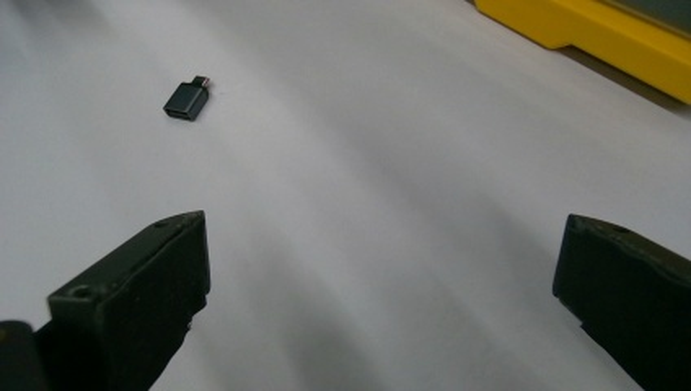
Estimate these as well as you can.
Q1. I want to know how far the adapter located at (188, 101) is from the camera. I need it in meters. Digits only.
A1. 0.17

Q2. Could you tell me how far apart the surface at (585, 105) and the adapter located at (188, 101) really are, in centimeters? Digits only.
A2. 19

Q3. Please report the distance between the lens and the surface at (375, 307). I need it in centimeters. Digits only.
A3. 13

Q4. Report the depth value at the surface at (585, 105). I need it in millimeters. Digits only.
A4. 173

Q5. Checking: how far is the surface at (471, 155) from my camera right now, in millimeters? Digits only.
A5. 159

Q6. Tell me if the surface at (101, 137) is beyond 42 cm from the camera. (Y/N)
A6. N

